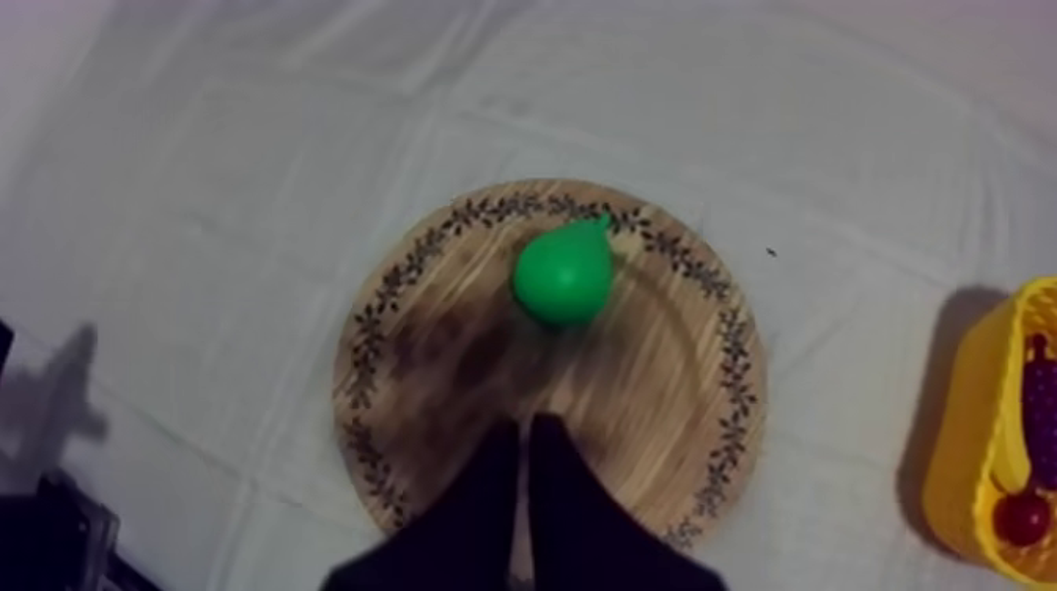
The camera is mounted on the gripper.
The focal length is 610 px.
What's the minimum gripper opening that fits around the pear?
The pear: about 7.0 cm.
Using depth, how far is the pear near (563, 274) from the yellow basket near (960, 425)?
Best guess: 30.7 cm.
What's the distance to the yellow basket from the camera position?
That's 36.0 cm.
